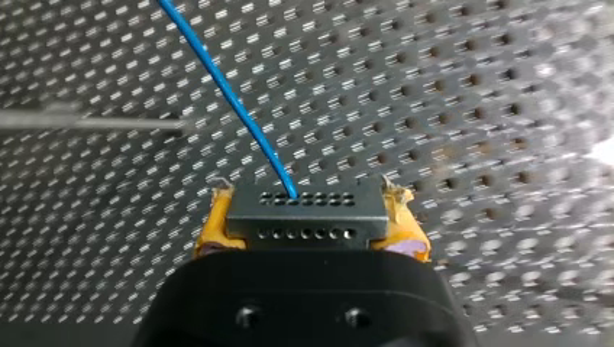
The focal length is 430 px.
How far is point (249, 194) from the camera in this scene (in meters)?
0.122

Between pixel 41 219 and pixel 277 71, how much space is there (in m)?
0.247

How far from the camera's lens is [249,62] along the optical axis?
0.968ft

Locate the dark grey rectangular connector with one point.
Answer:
(304,213)

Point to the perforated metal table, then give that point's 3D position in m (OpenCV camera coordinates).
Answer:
(471, 87), at (0.097, -0.053, 0.255)

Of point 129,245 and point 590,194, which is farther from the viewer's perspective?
point 129,245

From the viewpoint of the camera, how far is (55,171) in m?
0.359

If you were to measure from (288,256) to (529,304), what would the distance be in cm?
22.9

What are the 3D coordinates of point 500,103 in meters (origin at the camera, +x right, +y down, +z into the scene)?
(0.112, -0.043, 0.251)

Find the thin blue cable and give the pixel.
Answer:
(230, 101)

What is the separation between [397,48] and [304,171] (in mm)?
98

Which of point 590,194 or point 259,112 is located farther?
point 259,112

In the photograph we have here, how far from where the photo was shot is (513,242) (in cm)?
25.7

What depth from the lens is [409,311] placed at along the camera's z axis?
73 mm

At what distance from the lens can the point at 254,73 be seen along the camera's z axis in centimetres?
29.5

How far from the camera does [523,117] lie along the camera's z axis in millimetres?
248

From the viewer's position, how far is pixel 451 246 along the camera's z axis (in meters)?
0.269

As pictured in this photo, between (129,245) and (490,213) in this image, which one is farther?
(129,245)

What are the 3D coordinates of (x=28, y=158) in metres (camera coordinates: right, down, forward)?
(-0.234, -0.017, 0.367)

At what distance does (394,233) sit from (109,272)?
312 mm
